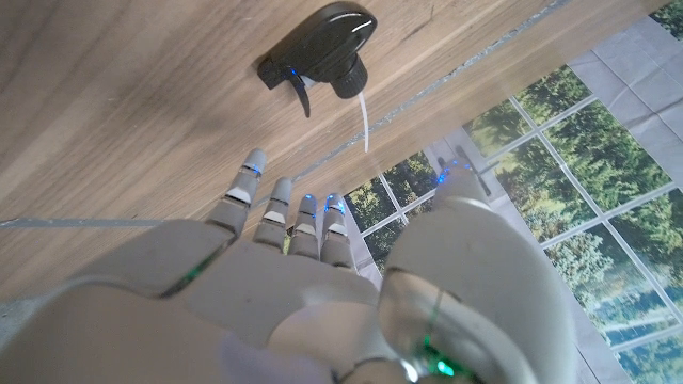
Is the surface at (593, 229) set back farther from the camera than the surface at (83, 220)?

yes

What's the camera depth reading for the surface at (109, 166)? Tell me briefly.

20.0 cm or so.

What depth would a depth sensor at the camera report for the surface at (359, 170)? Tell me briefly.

That's 49.9 cm.

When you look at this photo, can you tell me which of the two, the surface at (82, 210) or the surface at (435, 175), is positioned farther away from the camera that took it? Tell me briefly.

My answer is the surface at (435, 175).

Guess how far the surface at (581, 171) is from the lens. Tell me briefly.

Estimated at 47.7 cm.

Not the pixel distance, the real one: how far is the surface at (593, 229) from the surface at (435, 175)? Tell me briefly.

Around 30.5 cm, point to point.

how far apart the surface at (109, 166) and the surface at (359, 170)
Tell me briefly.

Straight line: 37.6 cm.

